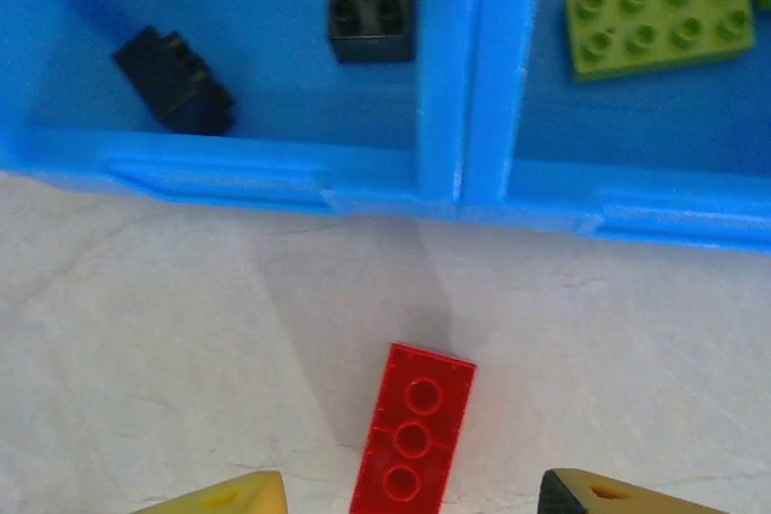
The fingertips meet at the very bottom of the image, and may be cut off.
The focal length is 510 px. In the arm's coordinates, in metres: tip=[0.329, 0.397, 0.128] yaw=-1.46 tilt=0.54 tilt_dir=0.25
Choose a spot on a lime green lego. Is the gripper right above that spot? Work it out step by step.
Lime green lego: at (621, 36)
Going straight down, the gripper lands at: (433, 424)
Gap right in the image ≈ 0.071 m
Gap up in the image ≈ 0.142 m
Image right, in the arm's axes = (cos(yaw), sin(yaw)) = (cos(-1.46), sin(-1.46)) = (0.111, -0.994)
Image up, in the arm's axes = (-sin(yaw), cos(yaw)) = (0.994, 0.111)
Move = gap right × image right + gap up × image up = 0.071 × (0.111, -0.994) + 0.142 × (0.994, 0.111) = (0.149, -0.055) m
Target = tip + move = (0.329, 0.397) + (0.149, -0.055) = (0.478, 0.342) m
Length of the move = √(0.149² + (-0.055)²) = 0.159 m
Lined up (within 0.02 m)? 0.159 ≥ 0.02, so no
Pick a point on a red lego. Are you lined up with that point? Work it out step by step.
Red lego: at (427, 386)
Going straight down, the gripper lands at: (433, 424)
Gap right in the image ≈ -0.002 m
Gap up in the image ≈ 0.014 m
Image right, in the arm's axes = (cos(yaw), sin(yaw)) = (cos(-1.46), sin(-1.46)) = (0.111, -0.994)
Image up, in the arm's axes = (-sin(yaw), cos(yaw)) = (0.994, 0.111)
Move = gap right × image right + gap up × image up = -0.002 × (0.111, -0.994) + 0.014 × (0.994, 0.111) = (0.014, 0.004) m
Target = tip + move = (0.329, 0.397) + (0.014, 0.004) = (0.343, 0.401) m
Length of the move = √(0.014² + 0.004²) = 0.015 m
Lined up (within 0.02 m)? 0.015 < 0.02, so yes
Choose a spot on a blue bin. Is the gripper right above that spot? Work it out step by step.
Blue bin: at (61, 99)
Going straight down, the gripper lands at: (433, 424)
Gap right in the image ≈ -0.126 m
Gap up in the image ≈ 0.115 m
Image right, in the arm's axes = (cos(yaw), sin(yaw)) = (cos(-1.46), sin(-1.46)) = (0.111, -0.994)
Image up, in the arm's axes = (-sin(yaw), cos(yaw)) = (0.994, 0.111)
Move = gap right × image right + gap up × image up = -0.126 × (0.111, -0.994) + 0.115 × (0.994, 0.111) = (0.100, 0.138) m
Target = tip + move = (0.329, 0.397) + (0.100, 0.138) = (0.429, 0.535) m
Length of the move = √(0.100² + 0.138²) = 0.170 m
Lined up (within 0.02 m)? 0.170 ≥ 0.02, so no
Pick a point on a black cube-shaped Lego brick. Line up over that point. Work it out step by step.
Black cube-shaped Lego brick: at (172, 80)
Going straight down, the gripper lands at: (433, 424)
Gap right in the image ≈ -0.090 m
Gap up in the image ≈ 0.123 m
Image right, in the arm's axes = (cos(yaw), sin(yaw)) = (cos(-1.46), sin(-1.46)) = (0.111, -0.994)
Image up, in the arm's axes = (-sin(yaw), cos(yaw)) = (0.994, 0.111)
Move = gap right × image right + gap up × image up = -0.090 × (0.111, -0.994) + 0.123 × (0.994, 0.111) = (0.112, 0.103) m
Target = tip + move = (0.329, 0.397) + (0.112, 0.103) = (0.441, 0.500) m
Length of the move = √(0.112² + 0.103²) = 0.152 m
Lined up already (within 0.02 m)? 0.152 ≥ 0.02, so no
